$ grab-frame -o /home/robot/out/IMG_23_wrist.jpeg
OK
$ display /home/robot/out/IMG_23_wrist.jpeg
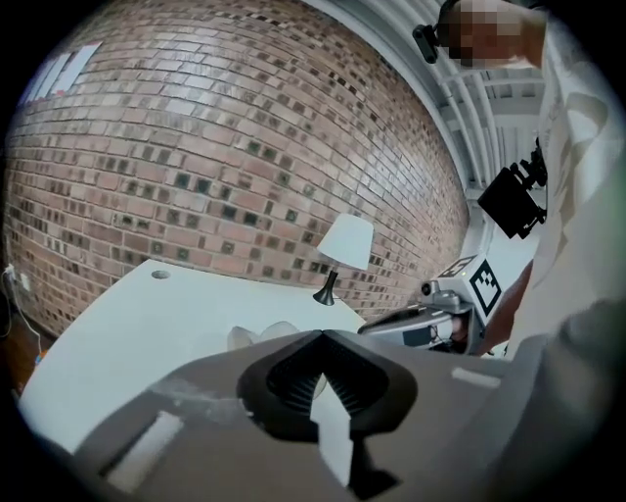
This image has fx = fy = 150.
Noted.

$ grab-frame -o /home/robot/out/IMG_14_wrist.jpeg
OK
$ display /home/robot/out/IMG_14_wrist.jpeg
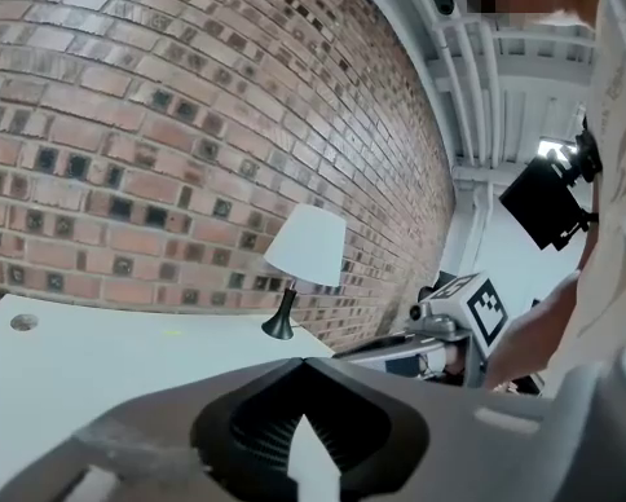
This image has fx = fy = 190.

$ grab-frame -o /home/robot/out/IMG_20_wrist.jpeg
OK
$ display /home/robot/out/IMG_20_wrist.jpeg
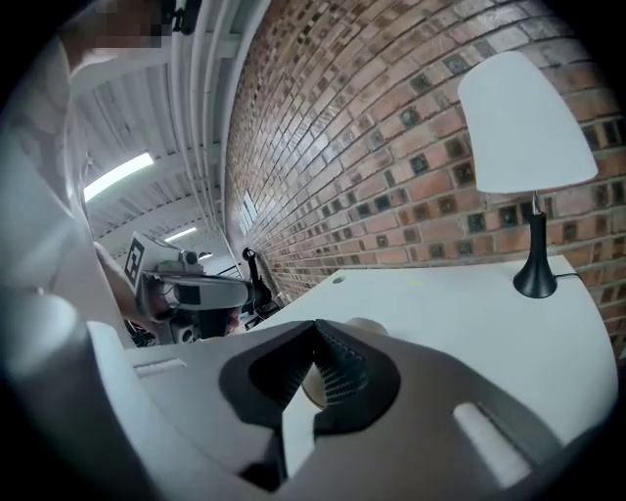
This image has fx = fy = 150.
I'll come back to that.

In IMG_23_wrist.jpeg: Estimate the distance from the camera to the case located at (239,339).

It's roughly 8.4in from the lens.

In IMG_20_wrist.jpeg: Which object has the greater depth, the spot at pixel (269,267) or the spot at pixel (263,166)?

Looks like the spot at pixel (269,267).

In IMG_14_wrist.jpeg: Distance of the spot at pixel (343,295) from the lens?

35.4in, roughly.

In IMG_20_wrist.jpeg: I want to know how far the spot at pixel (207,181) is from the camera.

Somewhere near 81.9in.

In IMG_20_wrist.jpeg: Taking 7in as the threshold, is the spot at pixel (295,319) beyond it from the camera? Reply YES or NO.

YES

